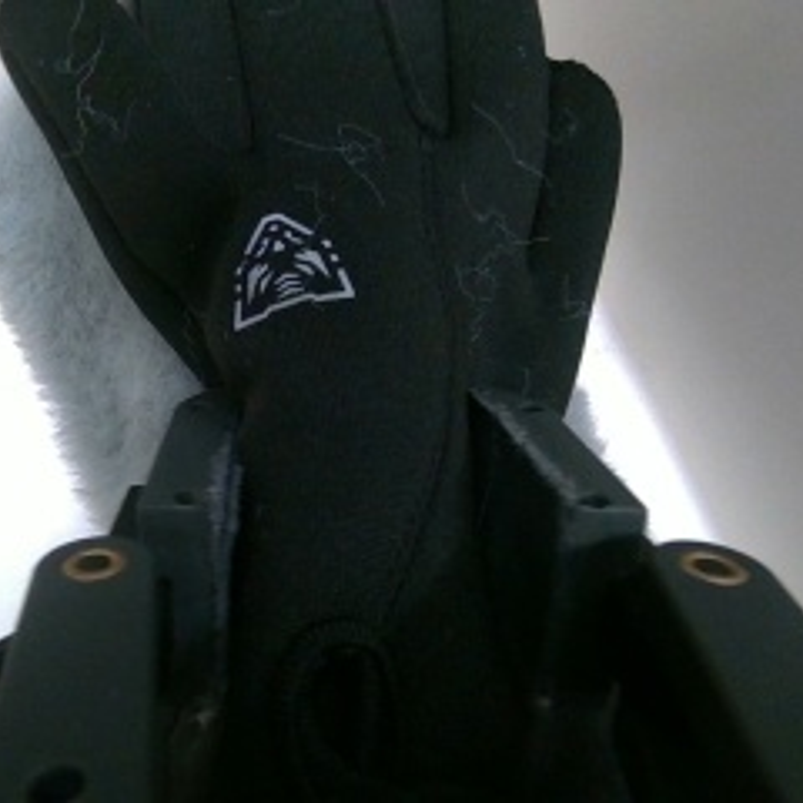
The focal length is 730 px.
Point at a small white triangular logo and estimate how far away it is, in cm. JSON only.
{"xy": [289, 269], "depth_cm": 10.4}
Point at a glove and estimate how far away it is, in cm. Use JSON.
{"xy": [339, 202], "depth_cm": 10.9}
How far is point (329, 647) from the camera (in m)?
0.08
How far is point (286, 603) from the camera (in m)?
0.08
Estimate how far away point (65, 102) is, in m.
0.12
